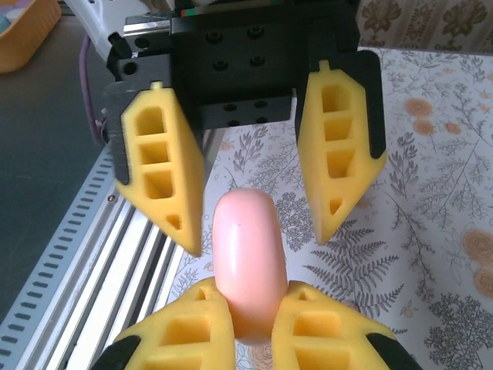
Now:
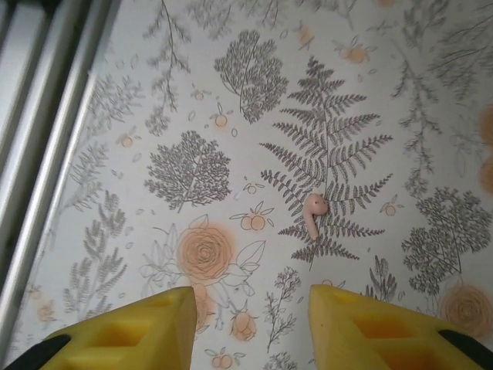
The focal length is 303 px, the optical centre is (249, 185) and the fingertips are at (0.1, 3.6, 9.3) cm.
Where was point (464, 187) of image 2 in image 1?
[463, 292]
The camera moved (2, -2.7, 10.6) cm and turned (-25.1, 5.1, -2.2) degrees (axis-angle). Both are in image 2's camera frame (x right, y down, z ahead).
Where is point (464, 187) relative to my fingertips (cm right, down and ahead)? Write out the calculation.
Match in image 1: (463, 292)
Lens distortion: small
Without the rotation = (463, 292) rotated by (25.1, -5.1, 2.2) degrees = (413, 160)
Parallax in x = 413 - 464 = -51 px
Pixels from centre = 413 - 249 = 164 px
Depth = (focal length × move right - pixels from centre × move ahead) / parallax = (303 × 2 - 164 × 10.6) / (-51) = (606 - 1738.4) / (-51) = -1132.4 / (-51) = 22.2 cm
Right of the camera ≈ 16.0 cm
Down from the camera ≈ 0.2 cm
Offset = (right, down, depth) - fingertips = (16.0, 0.2, 22.2) - (0.1, 3.6, 9.3) = (15.9, -3.4, 12.9) cm
Between the fingers? no
